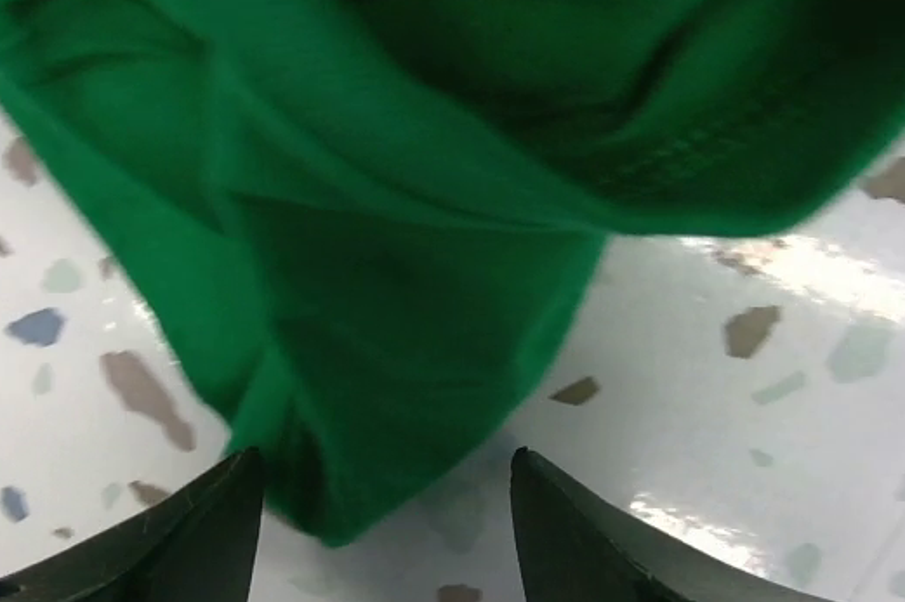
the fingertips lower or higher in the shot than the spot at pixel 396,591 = higher
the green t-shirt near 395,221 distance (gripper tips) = 2 in
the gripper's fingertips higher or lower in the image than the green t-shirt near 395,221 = lower
